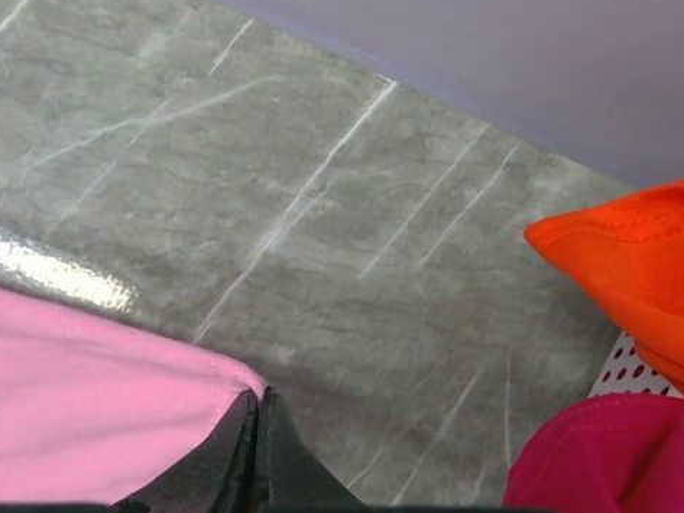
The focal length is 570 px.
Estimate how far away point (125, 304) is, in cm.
24.6
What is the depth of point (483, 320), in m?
0.256
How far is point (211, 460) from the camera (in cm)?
9.8
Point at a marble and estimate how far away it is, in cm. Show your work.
Position in the image: (148, 161)
Endpoints: (138, 324), (273, 29)
Apparent span = √((273 - 138)² + (324 - 29)²) = 324 px
Physical span ≈ 14.3 cm
Distance = focal length · physical span / apparent span = 570 · 14.3 / 324 = 25.2 cm
